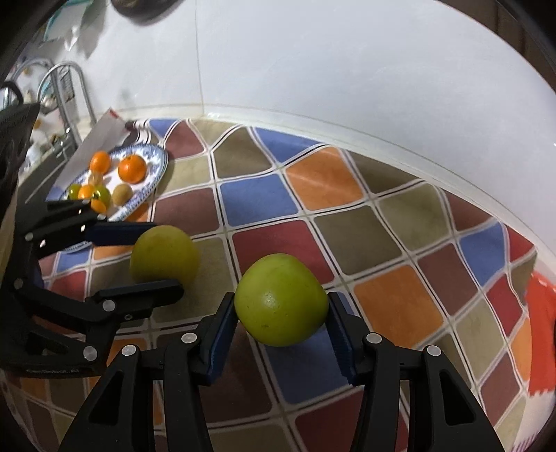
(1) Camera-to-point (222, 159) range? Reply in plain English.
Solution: The distance from the camera to point (222, 159) is 10.0 in.
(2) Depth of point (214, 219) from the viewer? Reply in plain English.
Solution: The distance between the camera and point (214, 219) comes out to 7.7 in.
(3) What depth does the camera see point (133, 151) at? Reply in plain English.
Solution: Measured from the camera, point (133, 151) is 10.6 in away.
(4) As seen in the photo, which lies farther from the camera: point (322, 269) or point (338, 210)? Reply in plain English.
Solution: Comparing point (322, 269) with point (338, 210), the object at greater depth is point (338, 210).
